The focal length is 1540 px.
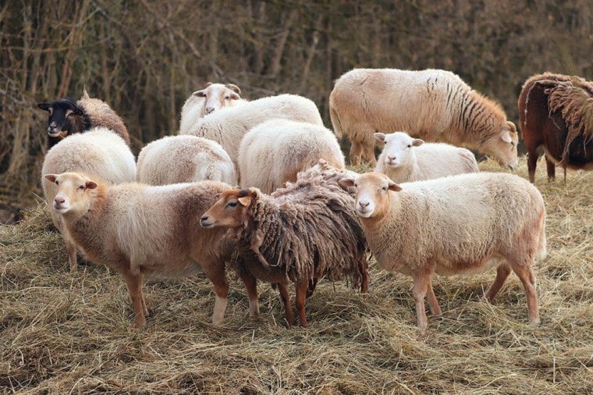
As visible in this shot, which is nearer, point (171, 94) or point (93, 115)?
point (93, 115)

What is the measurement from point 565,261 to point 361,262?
2.30 meters

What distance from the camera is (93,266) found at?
14.6 metres

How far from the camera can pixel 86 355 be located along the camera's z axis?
10867 millimetres

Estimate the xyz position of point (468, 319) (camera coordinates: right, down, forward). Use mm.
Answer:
(1309, 929, 11703)

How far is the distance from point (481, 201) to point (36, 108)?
559 inches

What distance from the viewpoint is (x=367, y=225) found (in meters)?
11.3

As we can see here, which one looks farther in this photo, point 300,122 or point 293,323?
point 300,122

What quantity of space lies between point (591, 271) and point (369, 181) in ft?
10.2

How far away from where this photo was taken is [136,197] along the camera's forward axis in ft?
39.2

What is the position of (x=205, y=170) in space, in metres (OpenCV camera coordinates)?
(-0.80, -0.24, 13.53)

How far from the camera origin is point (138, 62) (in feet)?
95.7

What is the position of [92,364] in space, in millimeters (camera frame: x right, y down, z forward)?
(-1392, 1137, 10492)

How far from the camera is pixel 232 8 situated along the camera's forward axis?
32.2 meters

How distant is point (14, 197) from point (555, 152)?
1030 centimetres

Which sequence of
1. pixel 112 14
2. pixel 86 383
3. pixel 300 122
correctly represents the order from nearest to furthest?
pixel 86 383 < pixel 300 122 < pixel 112 14

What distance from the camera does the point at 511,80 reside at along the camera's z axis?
109 ft

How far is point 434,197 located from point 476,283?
159cm

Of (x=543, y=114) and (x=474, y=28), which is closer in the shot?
(x=543, y=114)

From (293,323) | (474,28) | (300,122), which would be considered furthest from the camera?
(474,28)

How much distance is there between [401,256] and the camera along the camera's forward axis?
444 inches

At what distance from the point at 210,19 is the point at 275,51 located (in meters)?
3.57

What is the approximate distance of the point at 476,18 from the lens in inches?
1319
